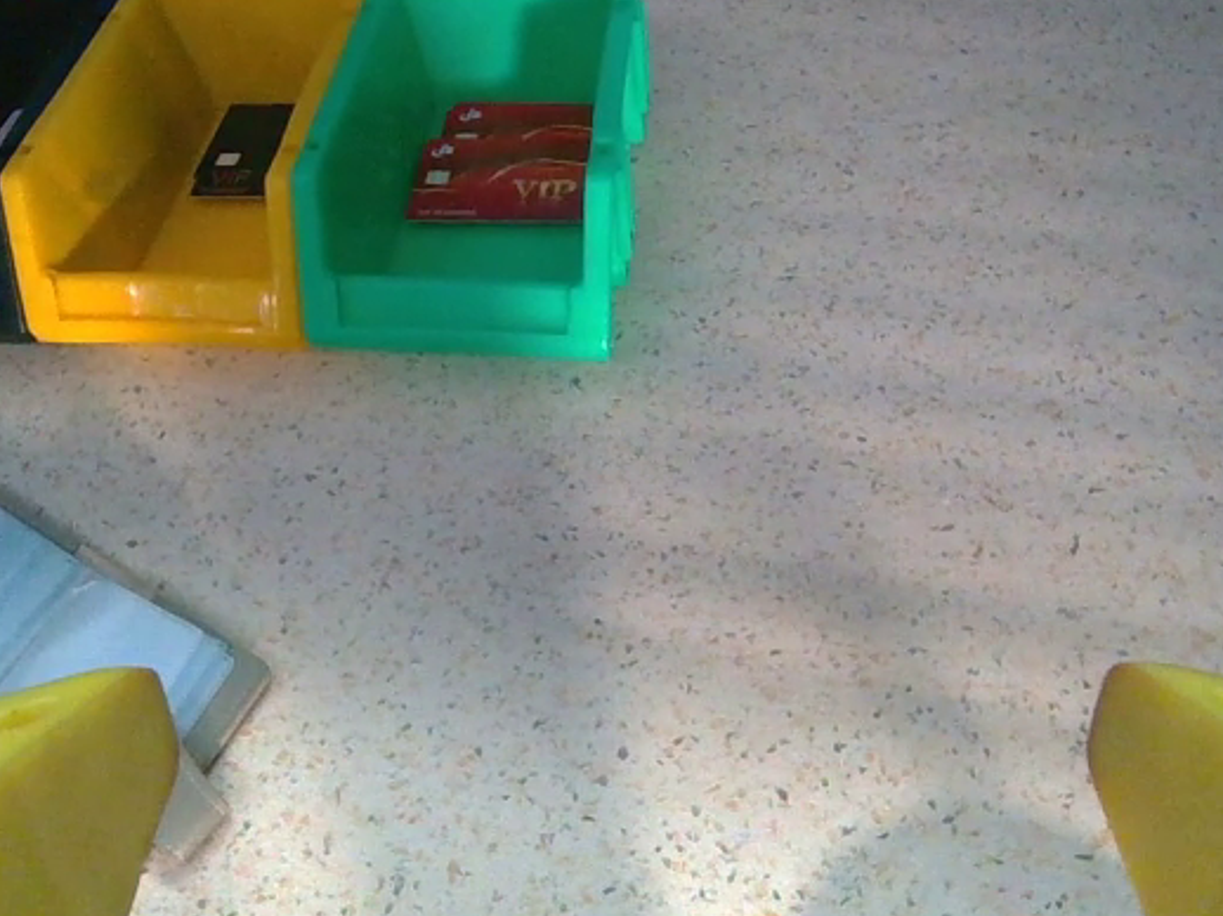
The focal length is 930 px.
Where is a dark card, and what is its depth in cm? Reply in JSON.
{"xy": [242, 149], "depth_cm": 45.6}
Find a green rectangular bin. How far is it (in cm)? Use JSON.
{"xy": [452, 31], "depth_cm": 42.7}
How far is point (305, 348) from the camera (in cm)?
36.2
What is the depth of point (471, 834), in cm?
28.2
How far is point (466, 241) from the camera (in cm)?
41.7
